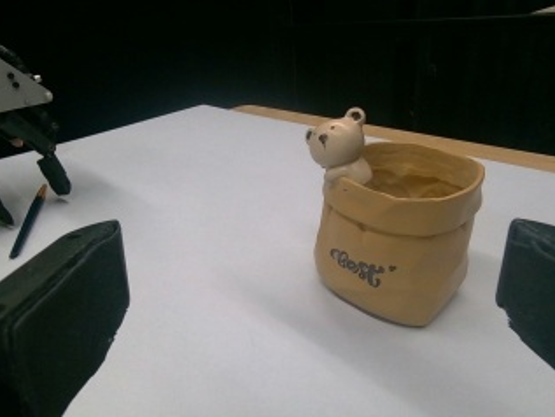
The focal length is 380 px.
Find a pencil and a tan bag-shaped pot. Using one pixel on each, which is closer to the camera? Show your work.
Pencil: pixel (30, 219), depth ≈ 33.9 cm
Tan bag-shaped pot: pixel (396, 219), depth ≈ 17.0 cm
Depths: 17.0 < 33.9
Closer: tan bag-shaped pot
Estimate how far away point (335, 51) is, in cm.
151.7
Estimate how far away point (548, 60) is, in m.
1.378
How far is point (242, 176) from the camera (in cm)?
39.9
